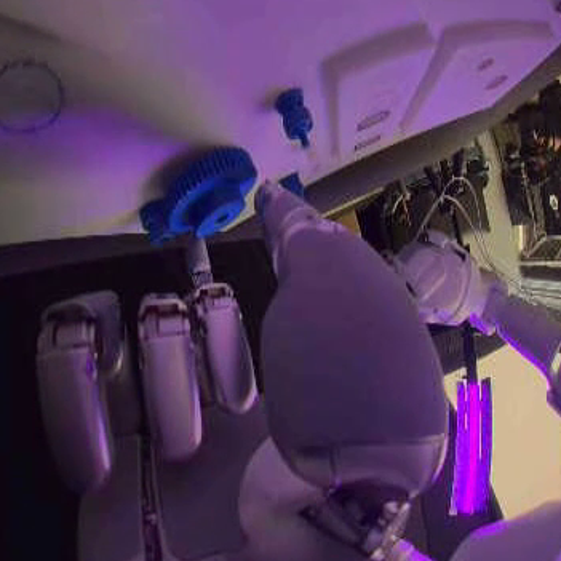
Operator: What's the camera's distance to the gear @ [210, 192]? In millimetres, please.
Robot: Roughly 115 mm.
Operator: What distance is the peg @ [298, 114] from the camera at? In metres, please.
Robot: Roughly 0.087 m.
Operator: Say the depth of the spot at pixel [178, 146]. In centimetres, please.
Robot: Roughly 8.8 cm.
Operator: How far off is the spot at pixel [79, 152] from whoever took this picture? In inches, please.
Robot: Roughly 2.1 in.
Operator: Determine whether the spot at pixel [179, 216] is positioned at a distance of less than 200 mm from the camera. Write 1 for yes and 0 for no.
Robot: 1
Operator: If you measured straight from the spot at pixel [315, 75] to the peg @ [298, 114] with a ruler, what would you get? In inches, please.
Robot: Roughly 0.7 in.
